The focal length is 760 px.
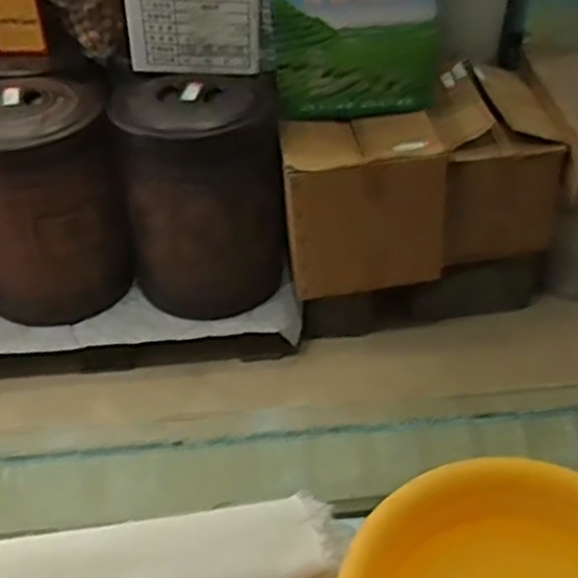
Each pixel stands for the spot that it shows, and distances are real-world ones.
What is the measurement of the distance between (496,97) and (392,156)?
423 mm

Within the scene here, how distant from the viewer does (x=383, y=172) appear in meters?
1.746

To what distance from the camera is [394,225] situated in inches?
73.85

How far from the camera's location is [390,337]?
224.6cm

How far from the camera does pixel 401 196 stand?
71.01 inches

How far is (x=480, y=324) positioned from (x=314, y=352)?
587 mm

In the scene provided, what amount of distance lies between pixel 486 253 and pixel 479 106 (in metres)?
0.511

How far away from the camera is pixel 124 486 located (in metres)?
0.854

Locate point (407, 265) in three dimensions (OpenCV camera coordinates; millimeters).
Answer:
(322, -62, 2019)

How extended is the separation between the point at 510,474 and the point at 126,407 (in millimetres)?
1642

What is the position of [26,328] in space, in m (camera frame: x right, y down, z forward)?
(-0.666, 0.104, 2.031)

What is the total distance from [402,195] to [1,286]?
100.7 centimetres

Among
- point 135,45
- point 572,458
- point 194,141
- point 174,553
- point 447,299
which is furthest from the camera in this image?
point 447,299

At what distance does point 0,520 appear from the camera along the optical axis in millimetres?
867

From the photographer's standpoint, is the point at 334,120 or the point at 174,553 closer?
the point at 174,553

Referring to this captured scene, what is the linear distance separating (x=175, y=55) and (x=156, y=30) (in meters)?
0.069

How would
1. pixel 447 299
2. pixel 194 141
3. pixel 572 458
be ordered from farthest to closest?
pixel 447 299 → pixel 194 141 → pixel 572 458

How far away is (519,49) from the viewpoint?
2.102 metres

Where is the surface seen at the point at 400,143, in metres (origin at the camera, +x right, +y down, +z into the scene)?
(0.270, -0.348, 1.809)

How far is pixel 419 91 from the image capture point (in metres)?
1.885

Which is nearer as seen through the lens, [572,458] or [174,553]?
[174,553]

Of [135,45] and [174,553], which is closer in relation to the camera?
[174,553]

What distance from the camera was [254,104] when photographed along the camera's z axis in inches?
72.00
